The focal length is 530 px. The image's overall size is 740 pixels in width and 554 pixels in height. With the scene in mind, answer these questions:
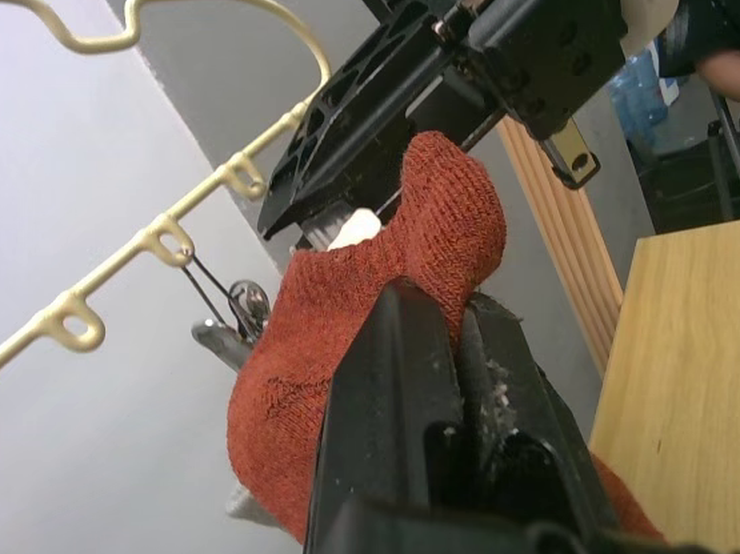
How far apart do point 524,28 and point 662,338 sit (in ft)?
1.216

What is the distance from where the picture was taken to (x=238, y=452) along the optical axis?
116 millimetres

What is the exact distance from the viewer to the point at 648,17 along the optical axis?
0.382ft

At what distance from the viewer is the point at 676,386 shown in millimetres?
359

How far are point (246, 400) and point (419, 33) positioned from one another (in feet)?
0.293

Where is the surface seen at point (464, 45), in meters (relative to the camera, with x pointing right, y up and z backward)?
(0.020, 0.050, -0.112)

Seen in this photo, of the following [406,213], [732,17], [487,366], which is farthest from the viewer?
[732,17]

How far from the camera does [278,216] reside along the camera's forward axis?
13.0 centimetres

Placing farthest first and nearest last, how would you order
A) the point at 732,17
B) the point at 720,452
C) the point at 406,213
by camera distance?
the point at 732,17 → the point at 720,452 → the point at 406,213

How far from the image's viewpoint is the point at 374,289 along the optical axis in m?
0.106

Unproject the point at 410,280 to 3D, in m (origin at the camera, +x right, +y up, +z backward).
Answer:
(0.007, -0.001, -0.091)

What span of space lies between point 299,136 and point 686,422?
32.7cm

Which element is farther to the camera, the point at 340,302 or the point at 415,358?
the point at 340,302

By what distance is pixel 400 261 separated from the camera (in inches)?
3.92

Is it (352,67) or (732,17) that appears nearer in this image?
(352,67)

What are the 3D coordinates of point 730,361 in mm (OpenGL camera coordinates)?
(245, -58, -346)

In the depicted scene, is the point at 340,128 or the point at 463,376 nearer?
the point at 463,376

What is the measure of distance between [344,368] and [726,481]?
1.026 feet

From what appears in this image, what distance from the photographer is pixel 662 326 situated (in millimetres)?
412

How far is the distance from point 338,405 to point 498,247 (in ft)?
0.135

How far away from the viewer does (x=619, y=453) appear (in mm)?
347

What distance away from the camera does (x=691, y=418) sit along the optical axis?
0.332 metres

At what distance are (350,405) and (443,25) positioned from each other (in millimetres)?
87
